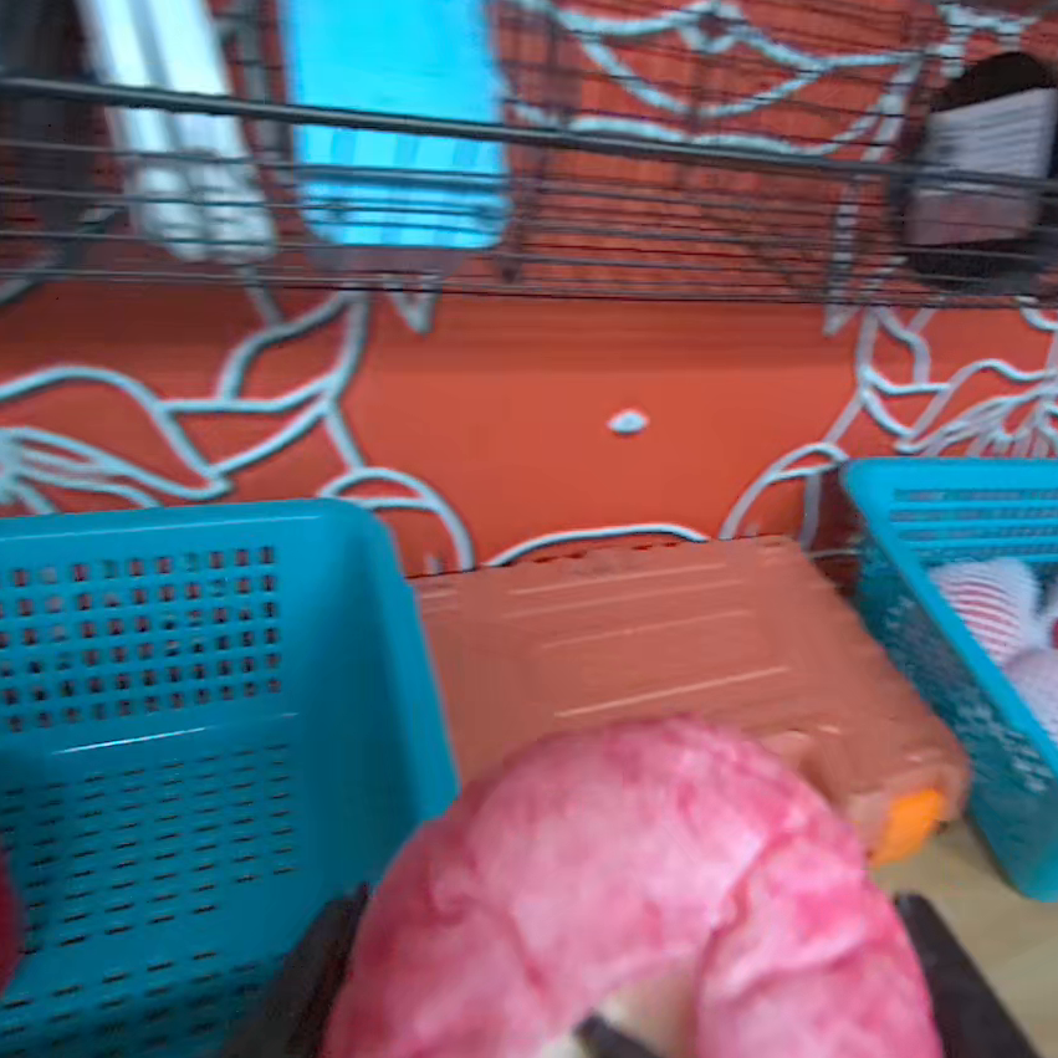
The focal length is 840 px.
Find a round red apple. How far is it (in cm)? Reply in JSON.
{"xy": [642, 883], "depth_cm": 7.0}
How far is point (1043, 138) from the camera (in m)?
0.286
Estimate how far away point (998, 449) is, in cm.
60.5
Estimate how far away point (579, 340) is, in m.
0.425
